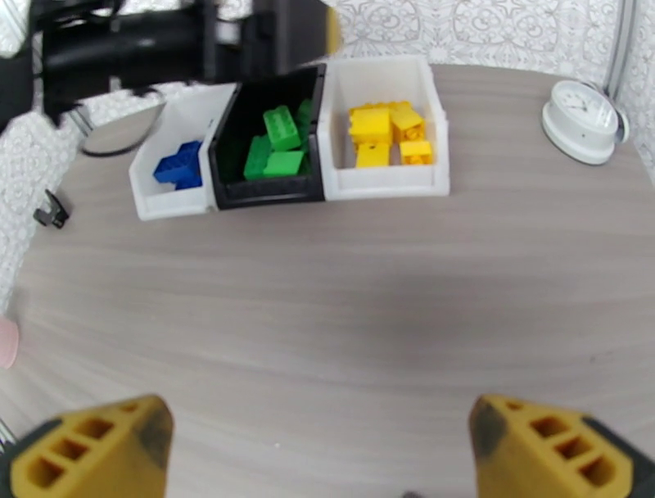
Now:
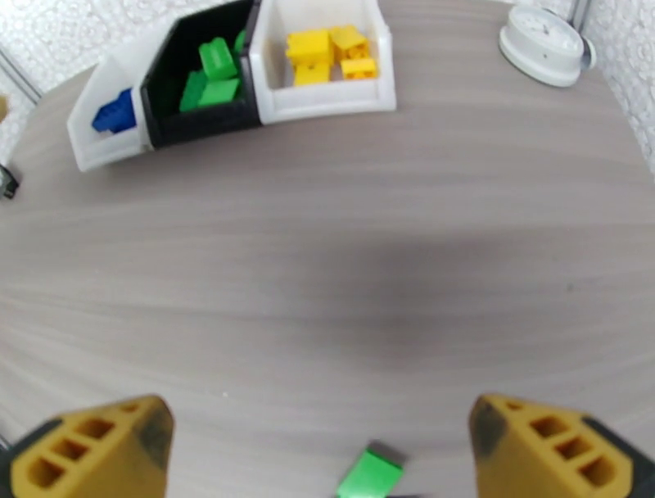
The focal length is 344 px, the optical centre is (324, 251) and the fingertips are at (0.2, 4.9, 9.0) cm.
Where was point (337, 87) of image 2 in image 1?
[397, 171]
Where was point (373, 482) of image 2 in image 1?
out of view
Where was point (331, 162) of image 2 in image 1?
[387, 242]
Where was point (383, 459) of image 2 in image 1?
out of view
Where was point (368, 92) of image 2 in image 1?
[425, 178]
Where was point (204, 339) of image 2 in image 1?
[260, 394]
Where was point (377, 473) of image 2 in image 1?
out of view
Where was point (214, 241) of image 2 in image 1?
[273, 306]
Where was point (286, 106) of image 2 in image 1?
[349, 186]
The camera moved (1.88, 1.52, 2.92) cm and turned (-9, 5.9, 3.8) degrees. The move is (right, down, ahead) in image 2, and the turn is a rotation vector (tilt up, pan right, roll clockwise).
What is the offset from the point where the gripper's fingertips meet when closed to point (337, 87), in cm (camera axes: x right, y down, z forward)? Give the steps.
Same point in image 1: (397, 171)
Lens distortion: too large to triangulate
Depth by eye ≈ 26.8 cm
Right of the camera ≈ 1.2 cm
Down from the camera ≈ -14.0 cm
From the fingertips = (right, down, depth) − fingertips = (1.2, -14.0, 26.8) − (0.2, 4.9, 9.0) = (1.0, -18.9, 17.8) cm
Is that point where the fingertips would close? no
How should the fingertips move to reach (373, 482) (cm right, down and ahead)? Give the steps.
Same point in image 1: out of view, so can't triangulate
Depth by eye ≈ 18.5 cm
Right of the camera ≈ 3.3 cm
Down from the camera ≈ 15.4 cm
From the fingertips = (right, down, depth) − fingertips = (3.3, 15.4, 18.5) − (0.2, 4.9, 9.0) = (3.1, 10.5, 9.5) cm
Is that point where the fingertips would close? no
